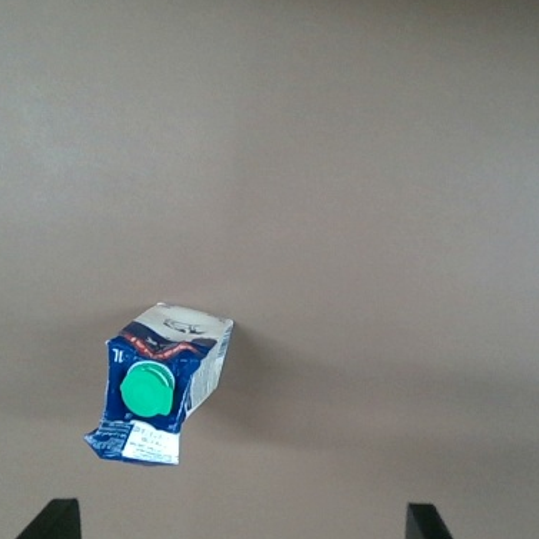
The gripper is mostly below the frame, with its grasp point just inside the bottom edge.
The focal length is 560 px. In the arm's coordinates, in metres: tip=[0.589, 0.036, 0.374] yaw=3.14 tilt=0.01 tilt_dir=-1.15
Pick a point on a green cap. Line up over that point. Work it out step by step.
Green cap: at (146, 388)
Going straight down, the gripper lands at: (271, 334)
Error right in the image ≈ -0.074 m
Error up in the image ≈ -0.004 m
Image right, in the arm's axes = (cos(yaw), sin(yaw)) = (cos(3.14), sin(3.14)) = (-1.000, 0.002)
Image up, in the arm's axes = (-sin(yaw), cos(yaw)) = (-0.002, -1.000)
Move = error right × image right + error up × image up = -0.074 × (-1.000, 0.002) + (-0.004) × (-0.002, -1.000) = (0.074, 0.004) m
New position = tip + move = (0.589, 0.036) + (0.074, 0.004) = (0.663, 0.040) m
Length of the move = √(0.074² + 0.004²) = 0.074 m
Lined up before the move (within 0.02 m)? 0.074 ≥ 0.02, so no
